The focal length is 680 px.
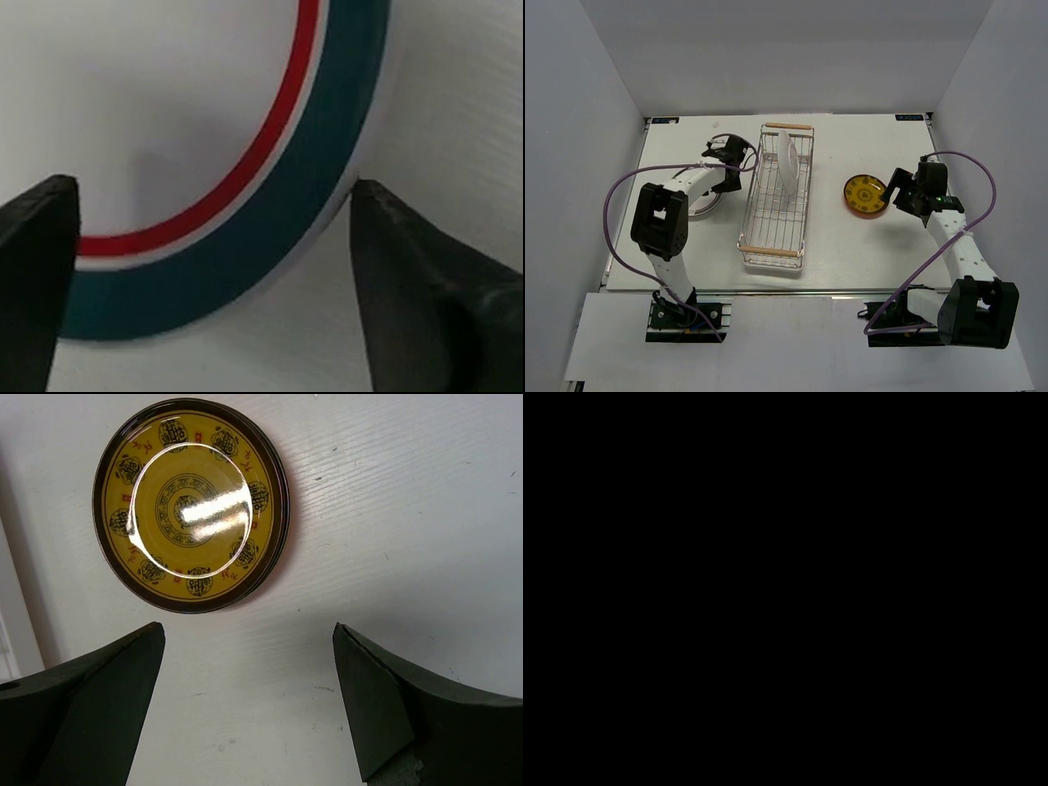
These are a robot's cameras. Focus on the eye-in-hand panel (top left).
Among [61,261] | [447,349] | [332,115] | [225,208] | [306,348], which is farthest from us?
[306,348]

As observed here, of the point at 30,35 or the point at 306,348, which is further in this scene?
the point at 306,348

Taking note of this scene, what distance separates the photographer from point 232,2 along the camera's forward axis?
0.602 feet

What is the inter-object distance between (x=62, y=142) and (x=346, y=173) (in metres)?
0.09

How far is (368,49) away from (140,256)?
97 mm

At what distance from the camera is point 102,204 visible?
219 millimetres

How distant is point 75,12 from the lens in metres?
0.20

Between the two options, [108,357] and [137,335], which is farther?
[108,357]

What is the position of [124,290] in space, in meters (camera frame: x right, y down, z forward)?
(-0.044, 0.030, 0.219)

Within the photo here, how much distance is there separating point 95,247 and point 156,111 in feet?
0.17

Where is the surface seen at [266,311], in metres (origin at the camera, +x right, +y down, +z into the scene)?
(0.001, 0.037, 0.229)

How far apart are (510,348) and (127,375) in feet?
0.69

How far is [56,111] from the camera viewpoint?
8.34 inches

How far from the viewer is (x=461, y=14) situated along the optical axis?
0.18 metres

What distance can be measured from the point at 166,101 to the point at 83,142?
1.29 inches

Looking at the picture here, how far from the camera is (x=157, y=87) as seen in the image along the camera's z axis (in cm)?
20.0

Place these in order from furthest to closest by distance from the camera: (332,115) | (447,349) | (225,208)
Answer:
(225,208)
(332,115)
(447,349)

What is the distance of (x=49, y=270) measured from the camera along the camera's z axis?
0.13 metres

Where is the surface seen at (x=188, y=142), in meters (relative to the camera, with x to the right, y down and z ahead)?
(-0.022, -0.016, 0.204)

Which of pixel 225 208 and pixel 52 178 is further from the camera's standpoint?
pixel 225 208

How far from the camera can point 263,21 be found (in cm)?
18.4

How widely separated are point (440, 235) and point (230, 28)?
0.333 ft

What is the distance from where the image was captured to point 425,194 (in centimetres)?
19.9
